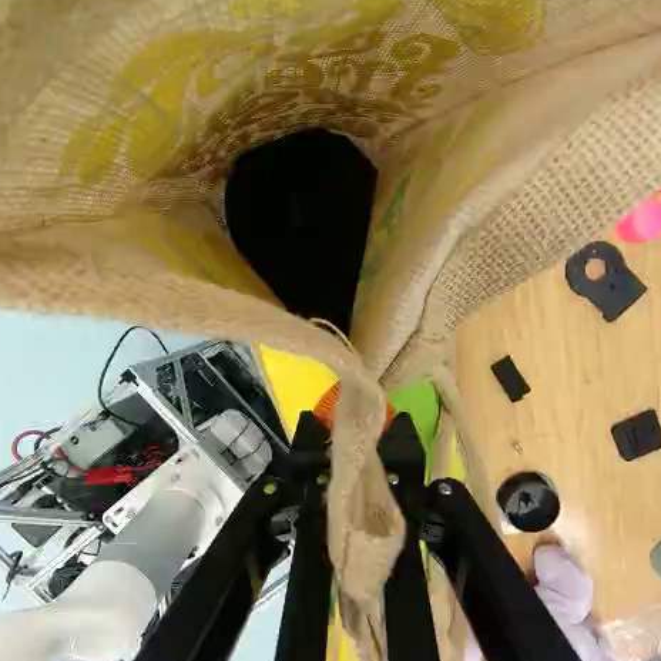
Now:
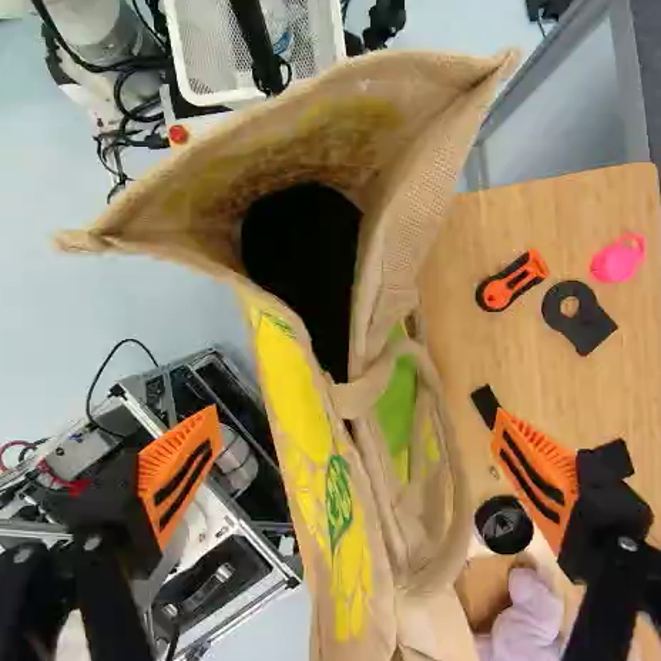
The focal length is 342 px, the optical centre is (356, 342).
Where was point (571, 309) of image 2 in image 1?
[597, 272]
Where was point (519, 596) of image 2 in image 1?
[545, 574]
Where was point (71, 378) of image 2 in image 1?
[84, 370]
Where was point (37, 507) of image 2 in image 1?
[55, 496]
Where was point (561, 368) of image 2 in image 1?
[587, 334]
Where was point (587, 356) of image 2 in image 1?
[615, 322]
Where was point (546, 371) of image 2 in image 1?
[571, 338]
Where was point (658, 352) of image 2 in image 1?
out of view
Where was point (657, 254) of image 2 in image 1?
out of view
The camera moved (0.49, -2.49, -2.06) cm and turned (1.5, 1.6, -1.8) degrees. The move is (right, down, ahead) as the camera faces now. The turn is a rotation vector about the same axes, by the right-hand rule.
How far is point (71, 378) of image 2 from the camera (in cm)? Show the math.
Same point in image 1: (84, 370)
Lens distortion: small
With the camera's turn undone = (84, 370) rotated by (-1.5, -1.6, 1.8) degrees = (67, 371)
Shift in y = 371 - 378 = -7 px, too small to triangulate
Estimated depth ≈ 116.7 cm
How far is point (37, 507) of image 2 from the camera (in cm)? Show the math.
Same point in image 1: (55, 496)
Lens distortion: too large to triangulate
Estimated depth ≈ 71.7 cm
